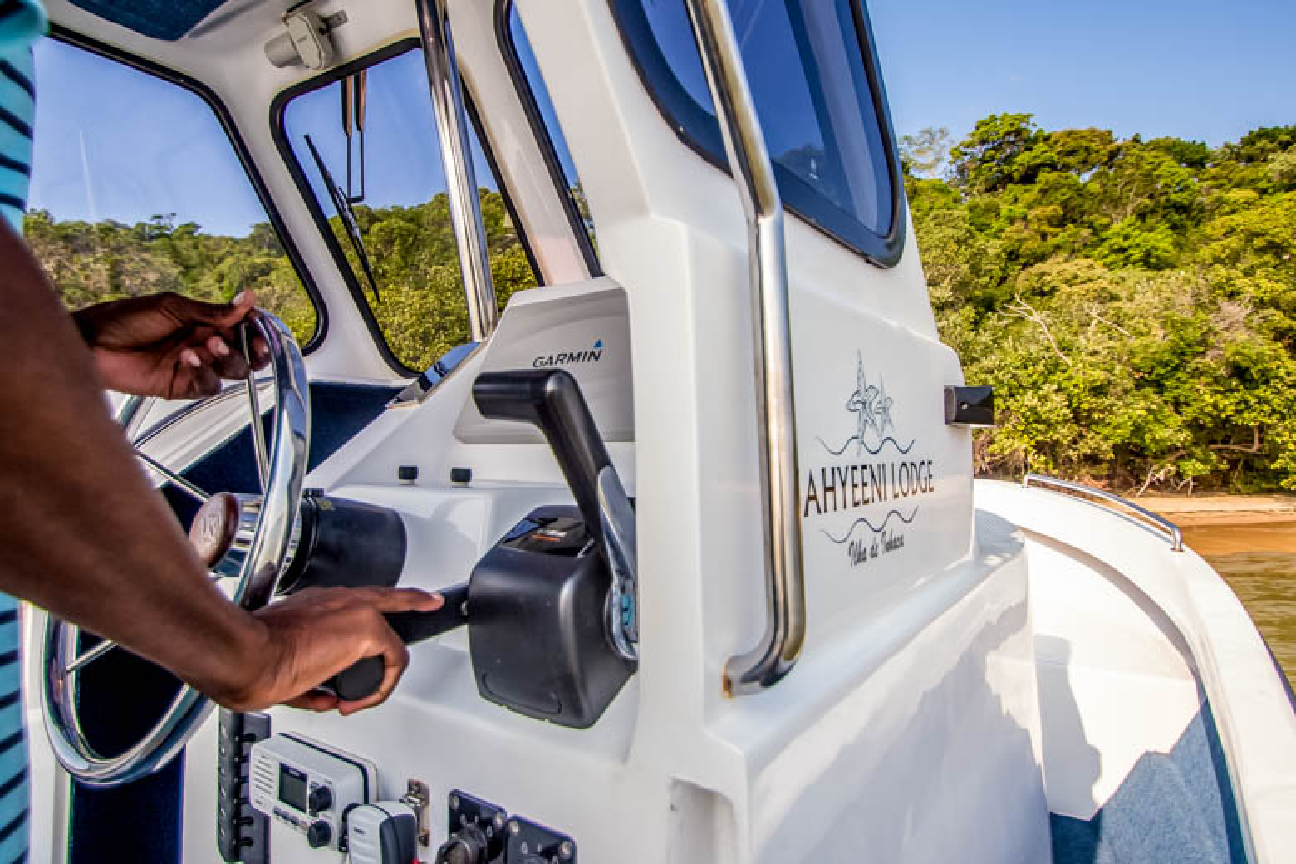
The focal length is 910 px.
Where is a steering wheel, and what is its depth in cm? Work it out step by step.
Pixel: (215, 542)
Endpoints: (82, 781), (304, 366)
Span in the image = sqrt((304 - 82)^2 + (781 - 366)^2) = 471 px
Physical span ≈ 38.0 cm
Depth = focal length * physical span / span in the image = 910 * 38.0 / 471 = 73.4 cm
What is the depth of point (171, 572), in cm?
48.1
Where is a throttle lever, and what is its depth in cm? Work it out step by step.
Pixel: (579, 472)
Endpoints: (525, 369), (635, 658)
Span in the image = sqrt((635 - 525)^2 + (658 - 369)^2) = 309 px
Physical span ≈ 22.7 cm
Depth = focal length * physical span / span in the image = 910 * 22.7 / 309 = 66.9 cm
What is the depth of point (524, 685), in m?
0.71
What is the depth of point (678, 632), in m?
0.66
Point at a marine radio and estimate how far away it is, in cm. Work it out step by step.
Pixel: (308, 788)
Endpoints: (251, 761), (366, 803)
Span in the image = sqrt((366 - 251)^2 + (803 - 761)^2) = 122 px
Physical span ≈ 11.2 cm
Depth = focal length * physical span / span in the image = 910 * 11.2 / 122 = 83.5 cm
